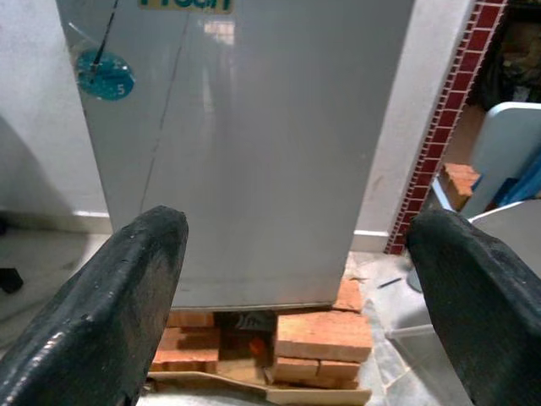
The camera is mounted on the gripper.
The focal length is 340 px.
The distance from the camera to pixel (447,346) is 8.1 cm.
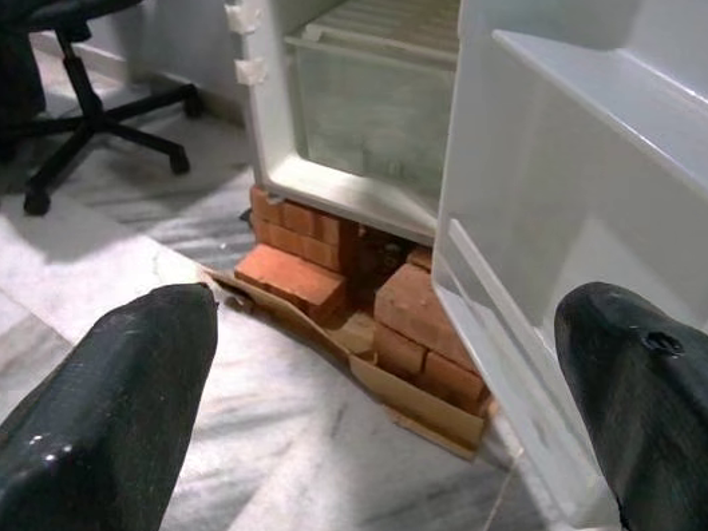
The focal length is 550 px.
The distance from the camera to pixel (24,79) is 108.0 cm.
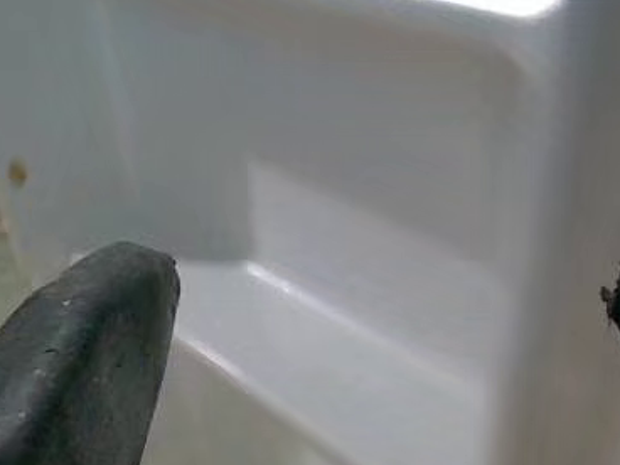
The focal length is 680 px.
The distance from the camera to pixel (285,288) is 39.0 cm.
